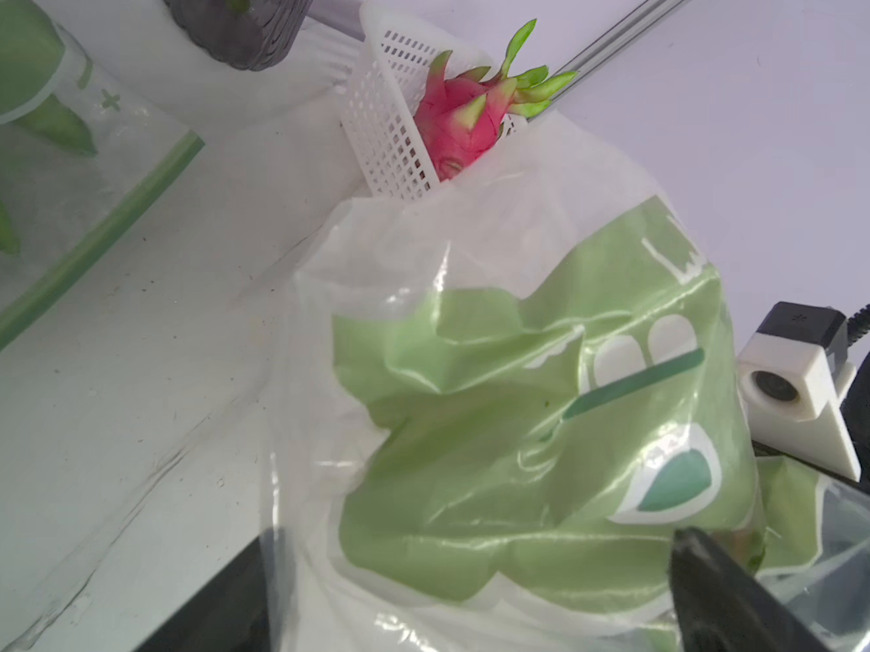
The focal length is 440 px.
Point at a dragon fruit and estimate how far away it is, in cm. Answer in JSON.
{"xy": [466, 104], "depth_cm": 47.9}
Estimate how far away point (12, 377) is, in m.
0.22
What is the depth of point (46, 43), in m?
0.23
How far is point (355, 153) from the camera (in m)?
0.46
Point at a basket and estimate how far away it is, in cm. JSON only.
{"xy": [404, 41], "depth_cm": 45.9}
